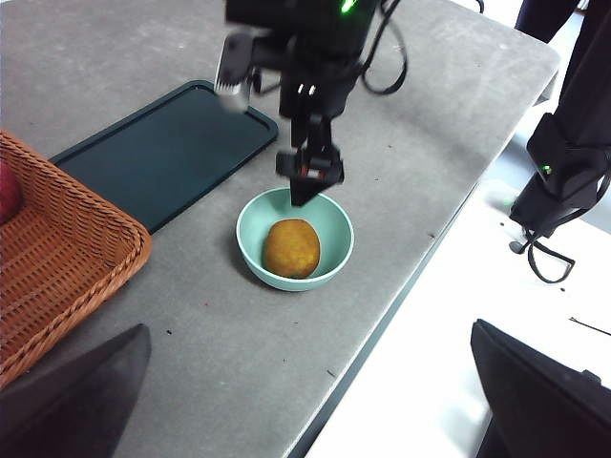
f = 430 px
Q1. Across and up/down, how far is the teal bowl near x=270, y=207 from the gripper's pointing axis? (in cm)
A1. The gripper should go 4.8cm left and 7.4cm down.

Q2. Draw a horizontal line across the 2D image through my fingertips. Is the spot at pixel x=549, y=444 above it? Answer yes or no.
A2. No.

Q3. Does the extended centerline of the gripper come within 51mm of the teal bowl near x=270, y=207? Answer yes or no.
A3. No

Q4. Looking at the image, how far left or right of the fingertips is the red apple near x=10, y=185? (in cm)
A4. Best guess: 29.7cm left.

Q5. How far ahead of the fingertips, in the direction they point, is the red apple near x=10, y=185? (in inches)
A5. 12.1in ahead.

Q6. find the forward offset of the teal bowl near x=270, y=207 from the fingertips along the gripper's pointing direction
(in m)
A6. About 0.352m, forward only.

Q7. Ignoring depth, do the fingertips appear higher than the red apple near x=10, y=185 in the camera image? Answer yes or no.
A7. No.

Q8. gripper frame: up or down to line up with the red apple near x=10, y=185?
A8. It's down in the gripper's frame.

